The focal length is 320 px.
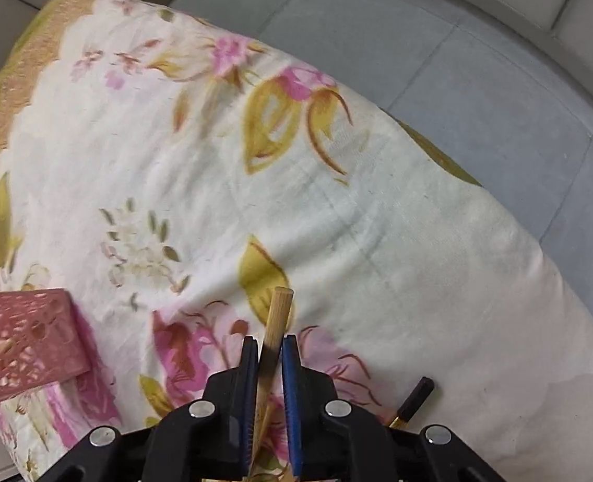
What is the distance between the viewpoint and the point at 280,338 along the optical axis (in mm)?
137

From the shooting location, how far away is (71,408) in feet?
0.646

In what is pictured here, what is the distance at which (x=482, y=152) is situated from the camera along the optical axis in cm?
41.0

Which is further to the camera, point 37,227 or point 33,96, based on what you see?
point 33,96

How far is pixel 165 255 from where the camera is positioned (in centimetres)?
17.1

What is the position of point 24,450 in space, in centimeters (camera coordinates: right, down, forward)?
(-34.1, 26.0, 22.8)

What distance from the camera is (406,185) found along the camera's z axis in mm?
135

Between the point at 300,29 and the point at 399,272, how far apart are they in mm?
545

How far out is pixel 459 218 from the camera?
0.418 feet

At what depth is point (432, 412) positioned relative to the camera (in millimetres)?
124

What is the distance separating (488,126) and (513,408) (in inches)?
17.08

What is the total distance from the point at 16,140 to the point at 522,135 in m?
0.673

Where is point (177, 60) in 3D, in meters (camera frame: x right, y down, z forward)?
(-0.075, -0.122, 0.179)

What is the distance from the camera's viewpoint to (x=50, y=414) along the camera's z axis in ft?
0.681

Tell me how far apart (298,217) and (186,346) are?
93 millimetres

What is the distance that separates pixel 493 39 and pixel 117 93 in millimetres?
577

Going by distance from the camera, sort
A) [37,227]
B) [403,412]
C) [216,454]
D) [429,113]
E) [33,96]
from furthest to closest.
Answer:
1. [429,113]
2. [33,96]
3. [37,227]
4. [403,412]
5. [216,454]

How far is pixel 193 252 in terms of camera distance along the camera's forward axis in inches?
6.51

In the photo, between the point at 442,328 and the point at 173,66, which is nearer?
the point at 442,328

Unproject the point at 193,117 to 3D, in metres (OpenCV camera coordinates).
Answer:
(-0.058, -0.072, 0.170)

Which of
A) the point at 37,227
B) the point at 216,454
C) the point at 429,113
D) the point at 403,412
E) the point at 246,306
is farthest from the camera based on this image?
the point at 429,113

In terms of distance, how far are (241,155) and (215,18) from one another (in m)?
0.609
